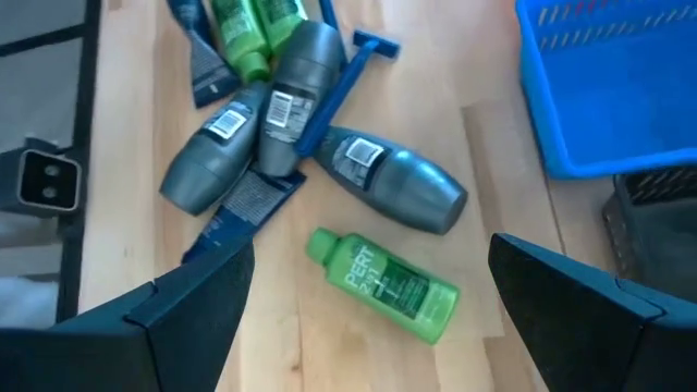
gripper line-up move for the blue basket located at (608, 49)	169 mm to the right, 64 mm up
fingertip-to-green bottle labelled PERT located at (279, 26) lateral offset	63 mm to the left
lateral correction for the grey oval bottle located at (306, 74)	left
